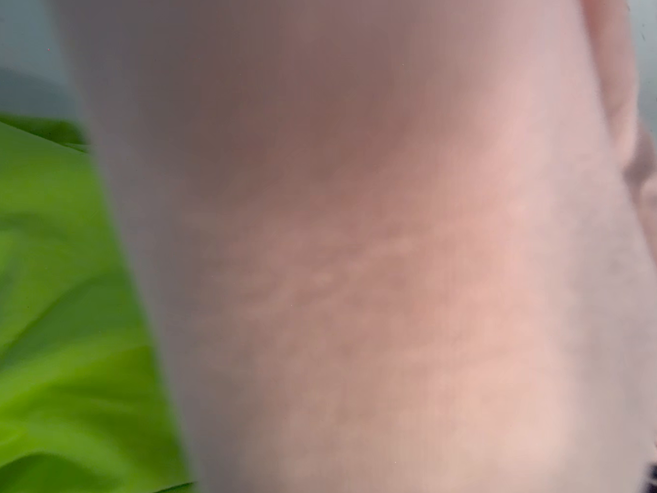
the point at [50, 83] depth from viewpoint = 0.21m
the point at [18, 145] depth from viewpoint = 0.19m
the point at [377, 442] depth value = 0.07m
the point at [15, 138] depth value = 0.19m
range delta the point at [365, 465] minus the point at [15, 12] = -0.14m
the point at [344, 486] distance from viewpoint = 0.07m
